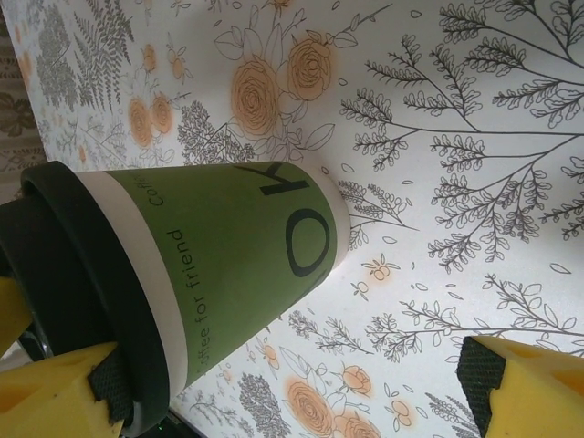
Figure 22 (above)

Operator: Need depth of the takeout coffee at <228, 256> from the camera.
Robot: 0.111m
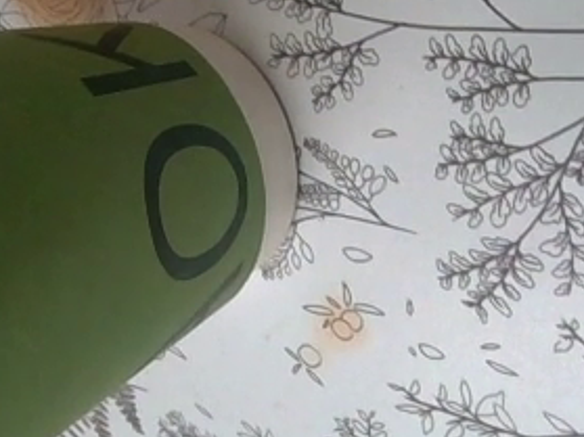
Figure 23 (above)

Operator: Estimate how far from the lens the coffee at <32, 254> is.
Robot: 0.111m
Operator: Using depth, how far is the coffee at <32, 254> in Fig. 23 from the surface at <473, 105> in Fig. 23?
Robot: 0.080m
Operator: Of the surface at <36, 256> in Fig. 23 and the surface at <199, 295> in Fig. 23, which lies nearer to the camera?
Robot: the surface at <36, 256> in Fig. 23
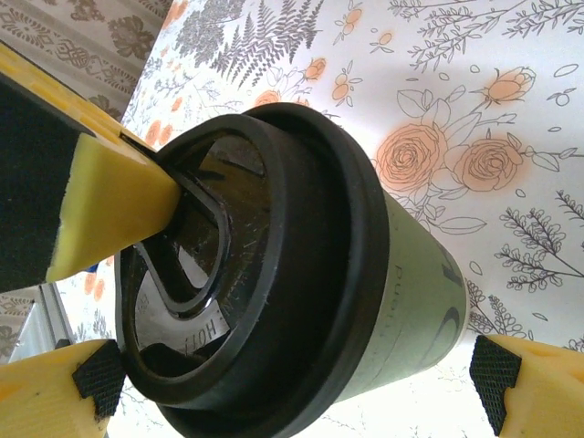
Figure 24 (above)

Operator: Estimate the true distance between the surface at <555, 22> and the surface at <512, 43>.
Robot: 0.017m
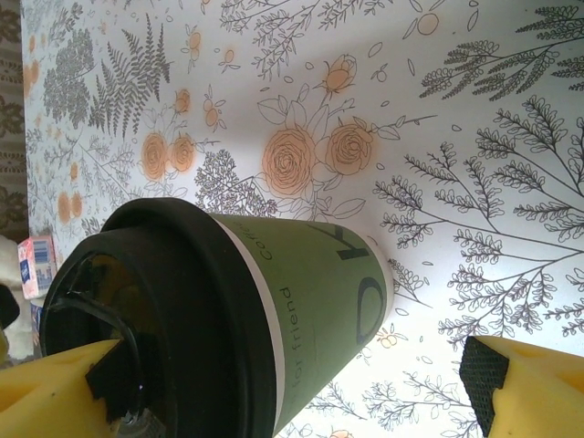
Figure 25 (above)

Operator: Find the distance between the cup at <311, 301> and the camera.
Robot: 0.111m
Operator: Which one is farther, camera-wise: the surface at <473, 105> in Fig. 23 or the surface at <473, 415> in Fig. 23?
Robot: the surface at <473, 415> in Fig. 23
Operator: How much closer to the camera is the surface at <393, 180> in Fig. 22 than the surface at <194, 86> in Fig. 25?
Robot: 0.115m
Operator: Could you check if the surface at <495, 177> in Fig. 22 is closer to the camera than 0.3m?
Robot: yes
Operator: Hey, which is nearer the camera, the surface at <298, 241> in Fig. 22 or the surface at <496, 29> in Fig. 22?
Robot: the surface at <496, 29> in Fig. 22
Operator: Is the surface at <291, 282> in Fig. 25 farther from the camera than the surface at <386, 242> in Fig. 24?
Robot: yes
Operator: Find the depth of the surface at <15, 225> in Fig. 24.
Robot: 0.070m
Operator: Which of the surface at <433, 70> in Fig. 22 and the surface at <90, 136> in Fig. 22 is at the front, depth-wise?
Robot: the surface at <433, 70> in Fig. 22
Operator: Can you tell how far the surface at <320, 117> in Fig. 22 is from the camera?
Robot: 0.165m
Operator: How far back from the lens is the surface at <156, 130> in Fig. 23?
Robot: 0.136m
